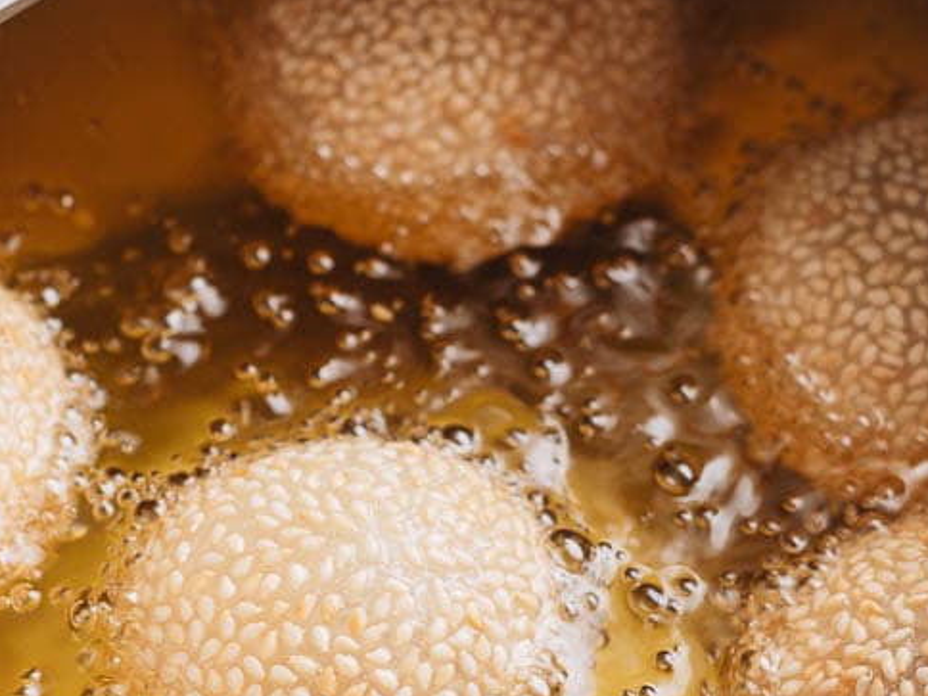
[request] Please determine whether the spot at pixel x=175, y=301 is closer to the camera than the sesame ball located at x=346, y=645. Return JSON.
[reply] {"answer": false}
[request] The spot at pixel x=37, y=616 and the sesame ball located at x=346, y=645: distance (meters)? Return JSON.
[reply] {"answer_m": 0.050}
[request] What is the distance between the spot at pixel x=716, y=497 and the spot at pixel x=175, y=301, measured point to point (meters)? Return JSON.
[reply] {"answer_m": 0.081}
